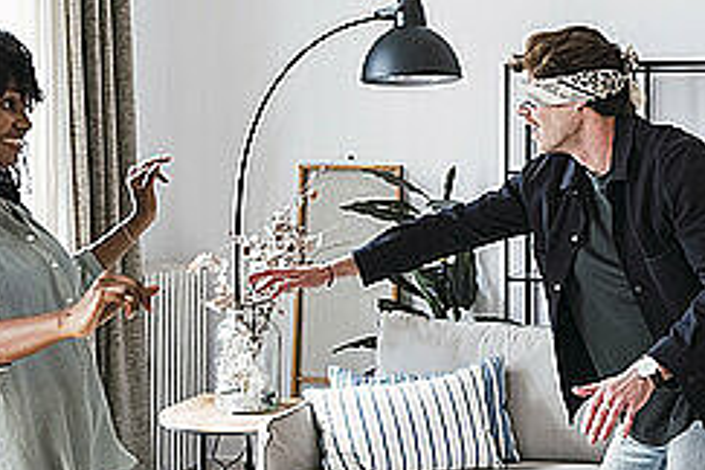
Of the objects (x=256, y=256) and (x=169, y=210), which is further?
(x=169, y=210)

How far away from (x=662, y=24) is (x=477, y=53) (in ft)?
2.18

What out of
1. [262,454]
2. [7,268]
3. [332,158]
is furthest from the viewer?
[332,158]

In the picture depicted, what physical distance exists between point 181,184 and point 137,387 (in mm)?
898

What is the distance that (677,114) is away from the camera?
5.07 metres

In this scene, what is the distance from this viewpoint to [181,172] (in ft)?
18.9

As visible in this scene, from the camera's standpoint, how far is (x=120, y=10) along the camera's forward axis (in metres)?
5.26

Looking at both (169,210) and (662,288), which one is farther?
(169,210)

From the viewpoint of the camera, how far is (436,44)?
14.2 ft

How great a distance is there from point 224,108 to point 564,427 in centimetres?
213

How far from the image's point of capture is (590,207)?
8.91ft

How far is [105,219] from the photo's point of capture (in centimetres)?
509

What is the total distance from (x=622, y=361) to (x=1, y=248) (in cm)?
109

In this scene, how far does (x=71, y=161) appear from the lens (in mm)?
4969

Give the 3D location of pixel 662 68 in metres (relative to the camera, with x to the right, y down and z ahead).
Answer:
(1.04, -0.57, 5.01)

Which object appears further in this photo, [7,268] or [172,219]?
[172,219]

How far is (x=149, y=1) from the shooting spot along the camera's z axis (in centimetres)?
574

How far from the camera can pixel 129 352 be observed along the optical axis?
204 inches

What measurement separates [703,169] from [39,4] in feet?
9.61

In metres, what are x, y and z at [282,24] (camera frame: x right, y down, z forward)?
(-0.25, -0.76, 5.59)

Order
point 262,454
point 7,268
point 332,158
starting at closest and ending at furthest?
point 7,268, point 262,454, point 332,158

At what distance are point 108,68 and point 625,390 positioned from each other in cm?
317

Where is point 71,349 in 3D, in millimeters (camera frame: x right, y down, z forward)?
(-469, 195, 2602)
